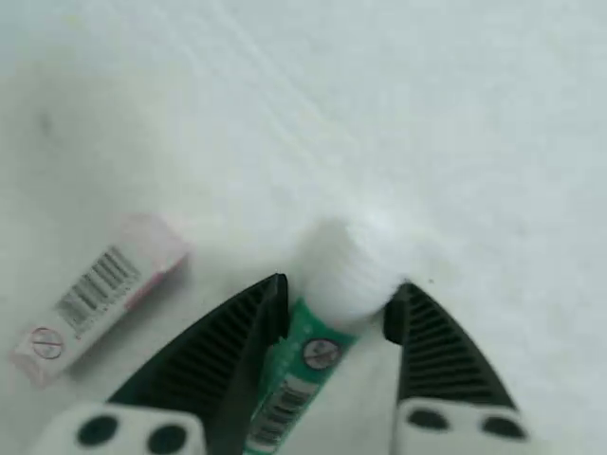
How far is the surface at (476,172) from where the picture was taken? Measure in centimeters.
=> Depth: 12.1 cm.
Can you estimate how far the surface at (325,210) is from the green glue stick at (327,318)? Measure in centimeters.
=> roughly 3.2 cm
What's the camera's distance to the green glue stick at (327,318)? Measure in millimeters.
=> Its depth is about 122 mm.
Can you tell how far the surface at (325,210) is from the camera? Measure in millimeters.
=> Roughly 131 mm.
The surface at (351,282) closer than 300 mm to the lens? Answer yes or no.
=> yes
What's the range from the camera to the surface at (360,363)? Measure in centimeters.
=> It's roughly 14.9 cm from the lens.
